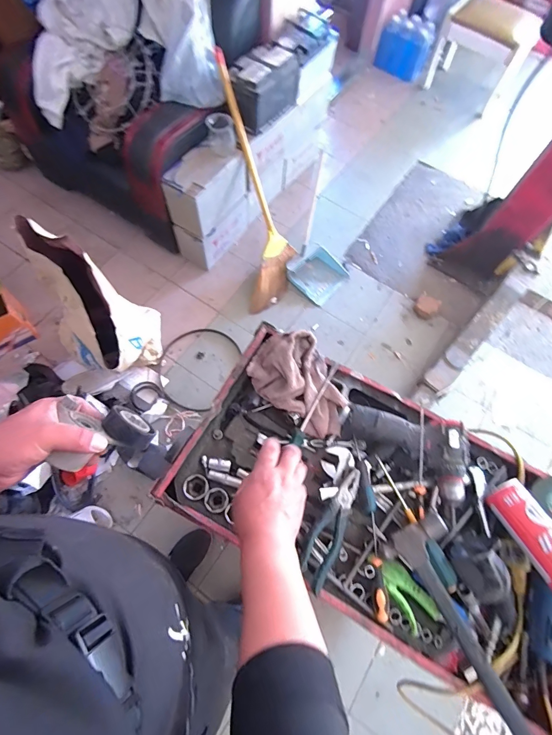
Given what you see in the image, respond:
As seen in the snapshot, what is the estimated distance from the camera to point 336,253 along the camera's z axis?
6.087 ft

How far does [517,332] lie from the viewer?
1676 millimetres

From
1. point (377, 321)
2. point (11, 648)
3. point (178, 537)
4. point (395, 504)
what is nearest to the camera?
point (11, 648)

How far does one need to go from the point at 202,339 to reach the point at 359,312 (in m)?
0.723

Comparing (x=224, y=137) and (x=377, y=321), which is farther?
(x=377, y=321)

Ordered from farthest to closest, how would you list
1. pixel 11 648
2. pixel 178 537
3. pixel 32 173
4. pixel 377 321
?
pixel 32 173 → pixel 377 321 → pixel 178 537 → pixel 11 648

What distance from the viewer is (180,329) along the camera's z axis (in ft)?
5.275

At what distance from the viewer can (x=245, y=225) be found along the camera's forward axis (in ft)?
5.804

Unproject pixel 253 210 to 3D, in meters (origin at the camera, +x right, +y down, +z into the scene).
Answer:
(-0.109, -0.756, 1.757)

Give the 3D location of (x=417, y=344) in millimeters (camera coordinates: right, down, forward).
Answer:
(645, -105, 1663)

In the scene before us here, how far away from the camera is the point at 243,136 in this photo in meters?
1.361

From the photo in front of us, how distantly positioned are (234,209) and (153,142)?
41.0cm

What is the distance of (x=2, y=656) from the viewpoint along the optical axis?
21.0 centimetres

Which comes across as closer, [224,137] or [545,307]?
[224,137]

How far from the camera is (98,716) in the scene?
0.206 m

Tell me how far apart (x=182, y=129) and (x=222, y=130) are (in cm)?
15.4

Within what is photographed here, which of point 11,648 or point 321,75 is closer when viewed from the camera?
point 11,648

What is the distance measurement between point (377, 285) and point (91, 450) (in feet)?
5.146

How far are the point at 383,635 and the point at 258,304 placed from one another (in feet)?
4.559

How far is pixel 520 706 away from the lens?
1.879ft

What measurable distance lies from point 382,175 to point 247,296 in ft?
3.645

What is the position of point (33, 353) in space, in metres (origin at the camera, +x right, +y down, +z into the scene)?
(-1.002, -0.058, 1.512)

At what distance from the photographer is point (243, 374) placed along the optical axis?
701 mm
